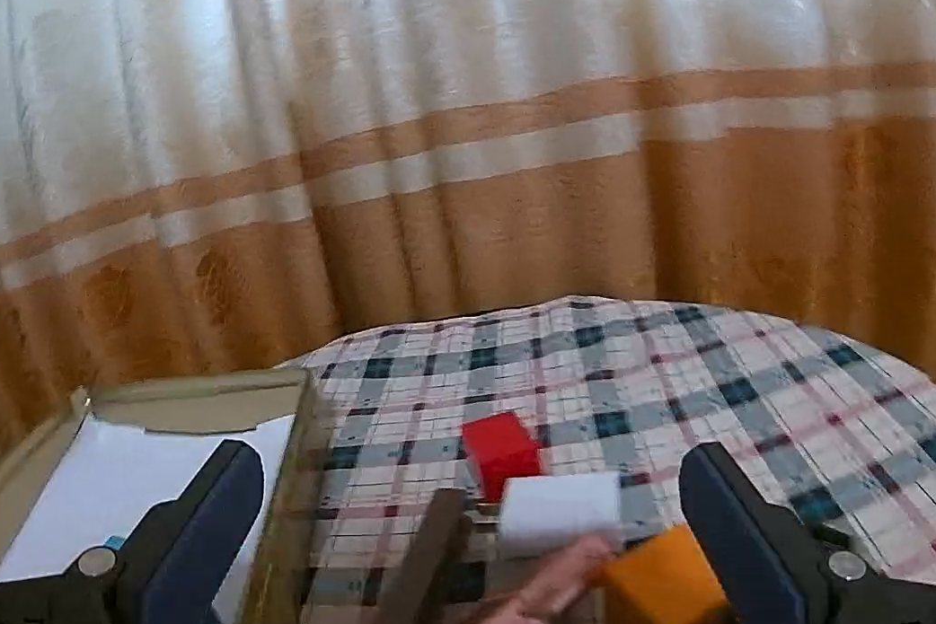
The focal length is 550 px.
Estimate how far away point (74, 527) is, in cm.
24.3
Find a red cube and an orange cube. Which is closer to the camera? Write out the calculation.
Red cube: at (499, 449), depth ≈ 26.1 cm
Orange cube: at (665, 602), depth ≈ 14.6 cm
Compare the depths: 14.6 < 26.1
Answer: orange cube
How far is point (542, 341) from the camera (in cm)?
41.6
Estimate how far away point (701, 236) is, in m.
0.504
